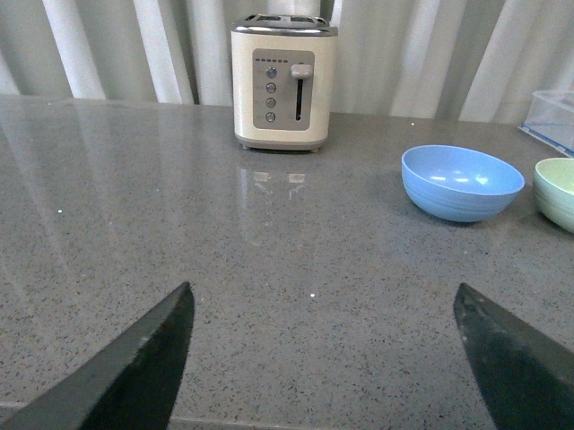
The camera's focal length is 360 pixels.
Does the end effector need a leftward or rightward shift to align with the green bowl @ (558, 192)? Right, as far as I can tell.
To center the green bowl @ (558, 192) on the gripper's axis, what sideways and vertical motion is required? It's 290 millimeters to the right and 99 millimeters down in the gripper's frame.
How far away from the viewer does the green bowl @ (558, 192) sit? About 389 millimeters.
